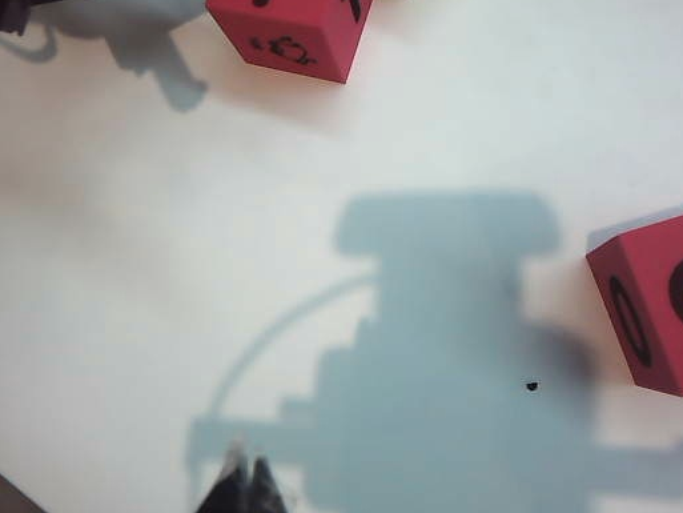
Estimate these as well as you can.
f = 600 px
Holding the red block located at <659, 271> still, which way must the gripper be shifted, left or right as the camera sees it, to end up at the red block located at <659, 271>?
(A) left (B) right
=> (B)
If this photo were cut into a left photo and a right photo, which one, right or left, would the red block located at <659, 271> mostly be missing from?
(A) right (B) left
=> (B)
